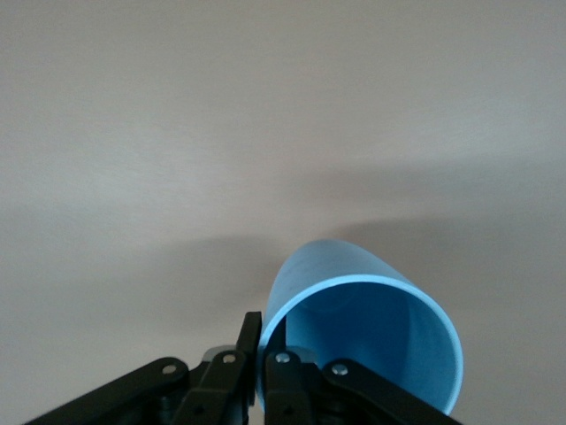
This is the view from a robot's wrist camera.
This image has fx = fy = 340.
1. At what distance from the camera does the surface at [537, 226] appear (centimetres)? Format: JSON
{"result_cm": 30.1}
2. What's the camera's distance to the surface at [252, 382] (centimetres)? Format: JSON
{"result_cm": 13.0}
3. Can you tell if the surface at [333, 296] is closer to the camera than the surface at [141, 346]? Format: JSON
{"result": true}
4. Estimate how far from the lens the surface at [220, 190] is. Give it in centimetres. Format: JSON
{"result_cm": 29.0}
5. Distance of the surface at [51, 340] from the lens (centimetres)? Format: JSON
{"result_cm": 30.0}
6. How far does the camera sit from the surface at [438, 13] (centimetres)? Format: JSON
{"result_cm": 27.9}
